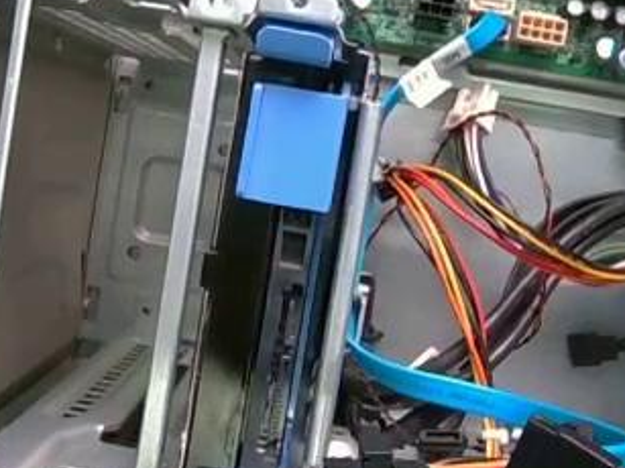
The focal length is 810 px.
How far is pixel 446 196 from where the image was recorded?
0.299 m

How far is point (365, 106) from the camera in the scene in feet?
0.615

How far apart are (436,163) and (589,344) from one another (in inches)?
3.94

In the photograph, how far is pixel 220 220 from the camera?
18.5cm

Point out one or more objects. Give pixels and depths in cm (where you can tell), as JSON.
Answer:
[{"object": "light-blue cable", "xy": [495, 397]}, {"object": "disk", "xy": [294, 298], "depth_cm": 18.8}]

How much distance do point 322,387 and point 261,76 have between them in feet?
0.245

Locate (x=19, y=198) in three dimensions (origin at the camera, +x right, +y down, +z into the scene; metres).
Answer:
(-0.089, -0.011, 0.247)

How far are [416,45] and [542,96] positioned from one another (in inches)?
2.22

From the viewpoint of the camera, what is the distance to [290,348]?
19.0 centimetres

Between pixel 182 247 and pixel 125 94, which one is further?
pixel 125 94

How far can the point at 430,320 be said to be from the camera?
33.9 cm

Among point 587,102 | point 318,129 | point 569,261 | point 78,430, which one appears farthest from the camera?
point 587,102

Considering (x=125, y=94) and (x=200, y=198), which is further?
(x=125, y=94)

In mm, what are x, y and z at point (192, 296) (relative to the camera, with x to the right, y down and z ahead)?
(-28, 14, 189)

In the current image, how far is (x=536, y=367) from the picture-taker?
0.342 meters

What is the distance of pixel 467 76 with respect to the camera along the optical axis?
12.76 inches

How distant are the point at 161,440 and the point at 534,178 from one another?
0.657 ft

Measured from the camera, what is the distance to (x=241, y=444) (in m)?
0.191
